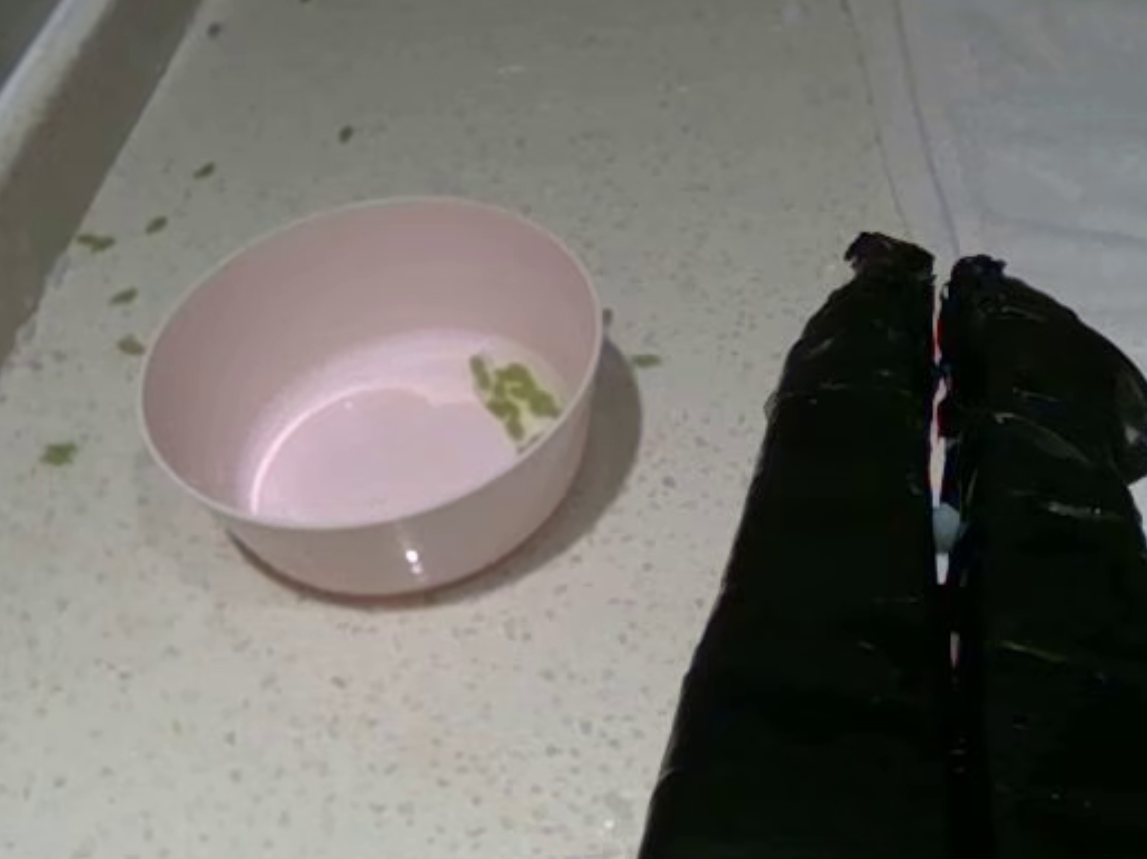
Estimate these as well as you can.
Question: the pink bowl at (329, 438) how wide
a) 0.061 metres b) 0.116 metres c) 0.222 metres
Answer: b

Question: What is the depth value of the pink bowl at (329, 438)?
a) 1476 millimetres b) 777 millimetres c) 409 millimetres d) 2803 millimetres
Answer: c

